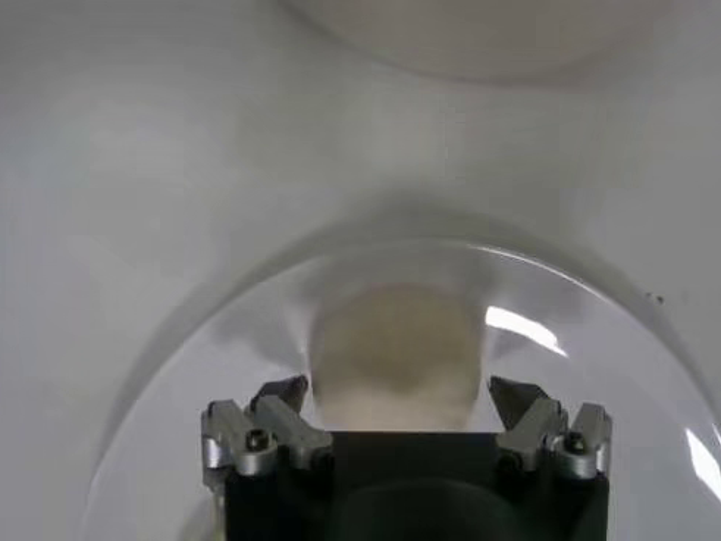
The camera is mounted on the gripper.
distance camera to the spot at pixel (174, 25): 10.6 inches.
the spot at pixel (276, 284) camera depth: 9.1 inches.
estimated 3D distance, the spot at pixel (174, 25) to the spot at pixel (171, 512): 10.0 inches.
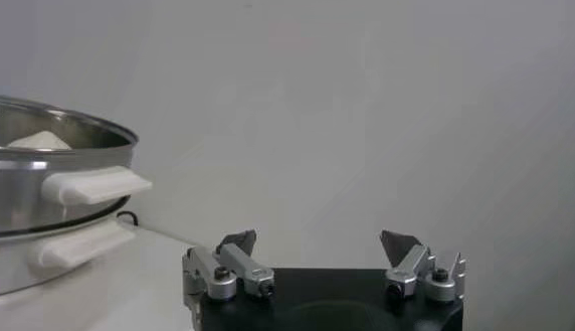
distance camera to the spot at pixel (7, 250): 10.9 inches.
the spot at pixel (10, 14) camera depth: 27.3 inches.
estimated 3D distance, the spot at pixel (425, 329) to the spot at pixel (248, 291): 2.9 inches.
